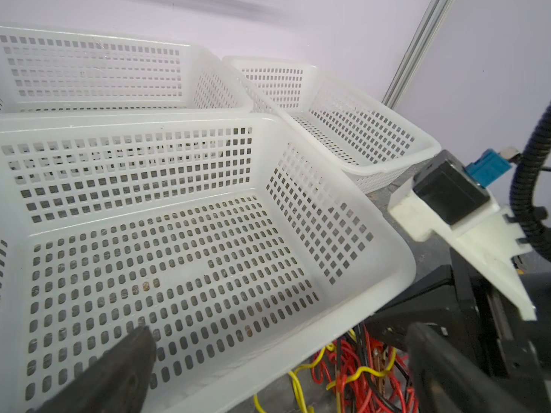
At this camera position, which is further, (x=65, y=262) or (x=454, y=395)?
(x=65, y=262)

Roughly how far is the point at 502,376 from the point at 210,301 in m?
0.225

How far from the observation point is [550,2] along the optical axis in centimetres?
48.2

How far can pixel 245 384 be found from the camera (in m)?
0.135

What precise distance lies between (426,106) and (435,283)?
27.21 inches

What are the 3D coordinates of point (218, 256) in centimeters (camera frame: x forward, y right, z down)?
(29.9, -6.6, 5.4)

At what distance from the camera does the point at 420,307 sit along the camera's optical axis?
0.182 metres

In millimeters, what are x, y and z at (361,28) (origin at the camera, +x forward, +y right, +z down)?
(614, 212, -414)

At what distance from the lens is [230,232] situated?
33.1cm

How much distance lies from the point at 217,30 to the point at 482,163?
0.521 m

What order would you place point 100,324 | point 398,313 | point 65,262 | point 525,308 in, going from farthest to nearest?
point 65,262 → point 100,324 → point 398,313 → point 525,308

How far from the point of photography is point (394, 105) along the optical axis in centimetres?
79.5

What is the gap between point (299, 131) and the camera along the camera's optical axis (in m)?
0.330

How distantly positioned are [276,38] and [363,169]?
407 millimetres

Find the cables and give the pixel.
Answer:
(359, 374)

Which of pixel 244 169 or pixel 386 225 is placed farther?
pixel 244 169

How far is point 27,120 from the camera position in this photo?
229mm

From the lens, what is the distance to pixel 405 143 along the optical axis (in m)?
0.467
